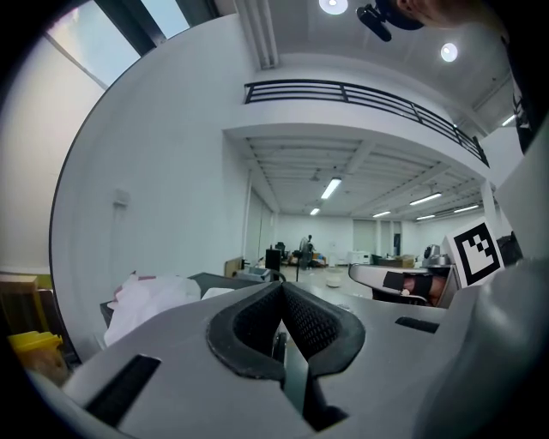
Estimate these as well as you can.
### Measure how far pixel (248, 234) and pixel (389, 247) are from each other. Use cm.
689.6 centimetres

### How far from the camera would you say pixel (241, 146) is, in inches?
74.6 inches

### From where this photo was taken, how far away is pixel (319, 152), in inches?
84.5 inches

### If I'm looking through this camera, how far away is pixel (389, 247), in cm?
538.5 centimetres

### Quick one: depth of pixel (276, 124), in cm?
135.0 centimetres

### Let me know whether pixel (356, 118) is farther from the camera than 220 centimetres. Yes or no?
no

